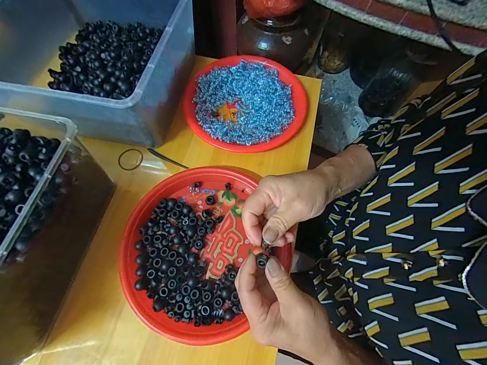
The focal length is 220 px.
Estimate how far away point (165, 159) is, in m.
0.393
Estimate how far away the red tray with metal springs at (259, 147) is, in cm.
42.9
